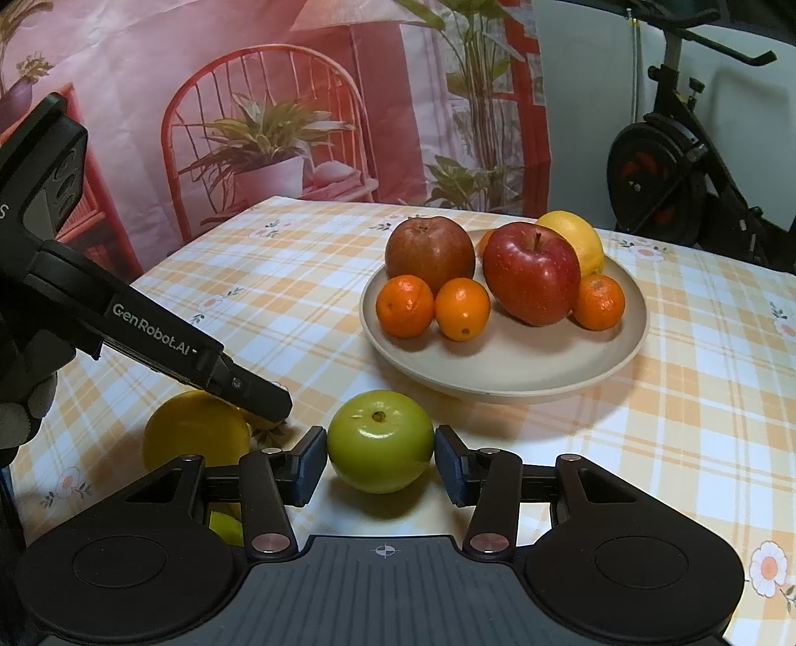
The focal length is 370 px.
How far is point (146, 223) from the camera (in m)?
0.596
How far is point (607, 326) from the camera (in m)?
0.206
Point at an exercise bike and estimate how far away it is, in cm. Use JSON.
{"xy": [661, 158], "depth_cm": 79.8}
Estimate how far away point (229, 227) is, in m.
0.548
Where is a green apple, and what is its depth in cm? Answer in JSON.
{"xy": [379, 436], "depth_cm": 12.9}
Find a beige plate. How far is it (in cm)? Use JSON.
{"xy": [515, 362], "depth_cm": 21.3}
